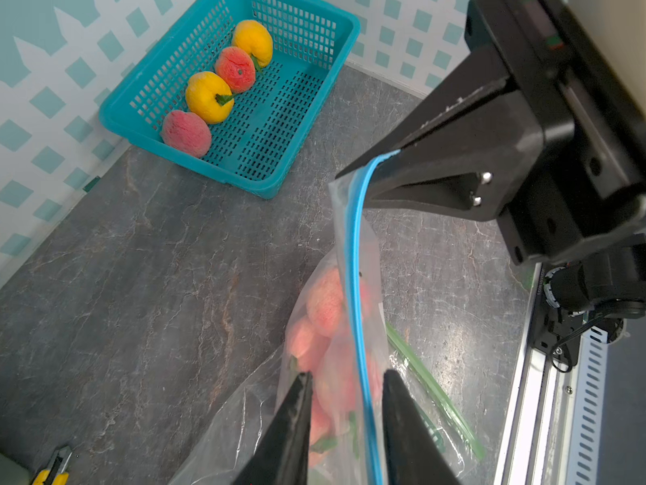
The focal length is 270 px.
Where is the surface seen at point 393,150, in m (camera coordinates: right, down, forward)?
(0.032, -0.038, 0.117)

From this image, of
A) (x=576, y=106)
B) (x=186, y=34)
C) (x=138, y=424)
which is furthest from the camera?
(x=186, y=34)

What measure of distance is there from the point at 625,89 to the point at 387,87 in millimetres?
529

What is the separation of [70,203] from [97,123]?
13.1cm

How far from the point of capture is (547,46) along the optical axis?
0.296ft

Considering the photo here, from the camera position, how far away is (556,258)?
111 millimetres

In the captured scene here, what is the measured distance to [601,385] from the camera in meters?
0.366

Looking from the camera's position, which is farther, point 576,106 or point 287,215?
point 287,215

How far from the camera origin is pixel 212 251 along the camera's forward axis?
434 mm

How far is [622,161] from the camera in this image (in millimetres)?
77

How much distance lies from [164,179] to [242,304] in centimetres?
24.2

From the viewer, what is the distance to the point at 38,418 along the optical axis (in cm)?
36.7

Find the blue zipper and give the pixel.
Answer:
[351,260]

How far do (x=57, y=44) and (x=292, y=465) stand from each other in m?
0.565

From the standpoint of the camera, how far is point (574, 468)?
33.8 cm

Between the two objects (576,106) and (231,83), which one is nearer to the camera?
(576,106)

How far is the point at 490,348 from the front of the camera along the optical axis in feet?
1.267

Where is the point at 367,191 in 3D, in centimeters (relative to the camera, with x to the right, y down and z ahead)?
(2.1, -2.3, 12.5)
